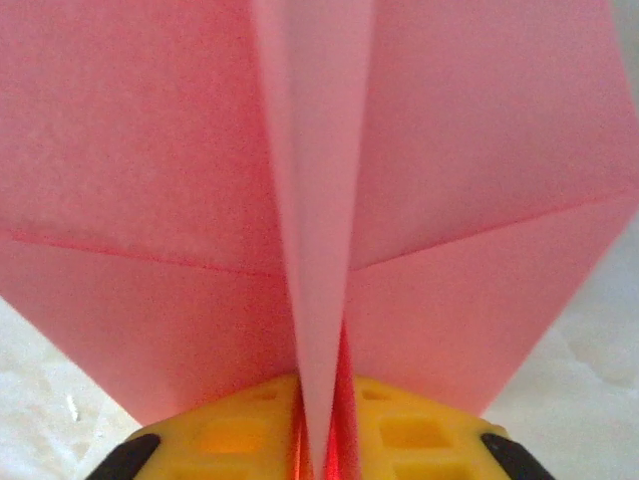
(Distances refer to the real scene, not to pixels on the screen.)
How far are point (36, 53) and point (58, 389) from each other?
0.247 ft

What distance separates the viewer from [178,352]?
8.7 centimetres

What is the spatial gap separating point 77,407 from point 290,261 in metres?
0.067

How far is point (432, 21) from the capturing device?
6.9 cm

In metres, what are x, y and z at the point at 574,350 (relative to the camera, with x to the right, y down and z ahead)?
(0.057, 0.025, 0.087)

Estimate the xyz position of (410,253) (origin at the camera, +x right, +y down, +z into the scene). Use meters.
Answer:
(0.019, 0.003, 0.081)

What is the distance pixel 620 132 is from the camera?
74 mm

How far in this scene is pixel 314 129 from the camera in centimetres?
7.5

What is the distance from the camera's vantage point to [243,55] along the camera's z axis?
0.072m

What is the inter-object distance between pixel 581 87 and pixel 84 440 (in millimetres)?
137

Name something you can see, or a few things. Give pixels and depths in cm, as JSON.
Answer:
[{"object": "wings", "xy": [148, 150], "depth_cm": 7.7}]

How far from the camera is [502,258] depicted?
0.265 feet

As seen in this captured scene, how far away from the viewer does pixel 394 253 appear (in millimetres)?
81

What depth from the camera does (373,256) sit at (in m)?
0.082

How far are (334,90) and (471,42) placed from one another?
26 mm
